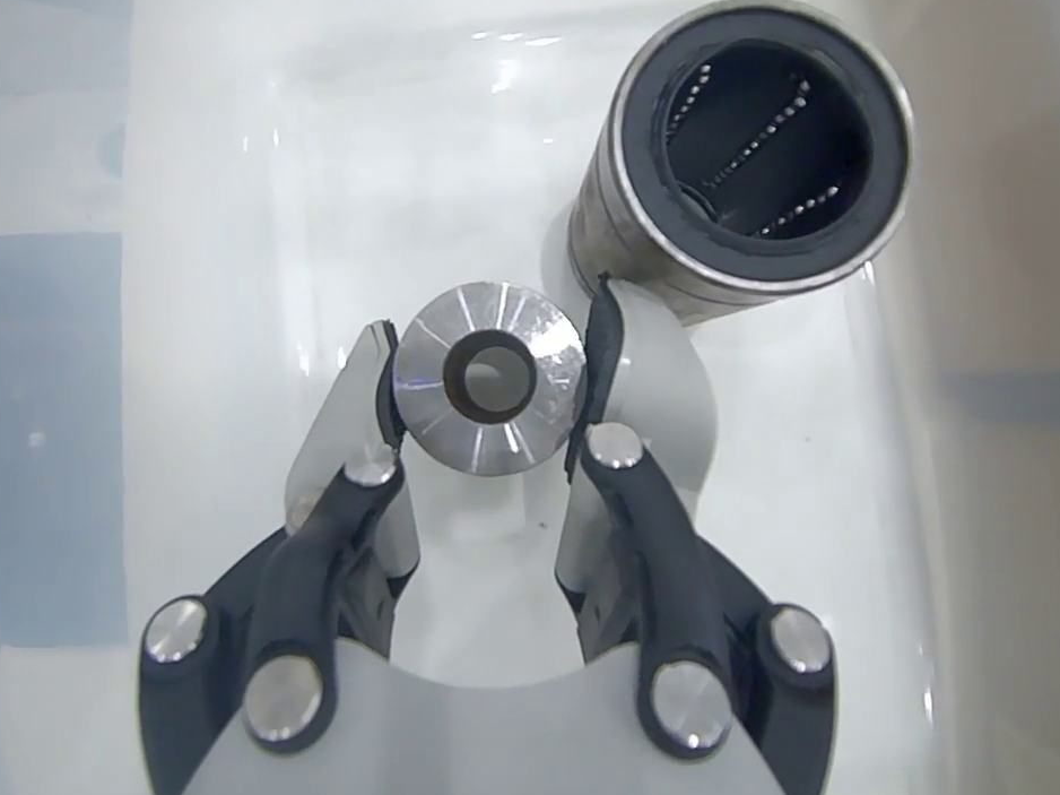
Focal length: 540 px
With the gripper opened to 6 centimetres, will the small steel bushing fit between the fingers? Answer yes or no.
yes
What is the depth value of the linear bearing?
roughly 12.0 centimetres
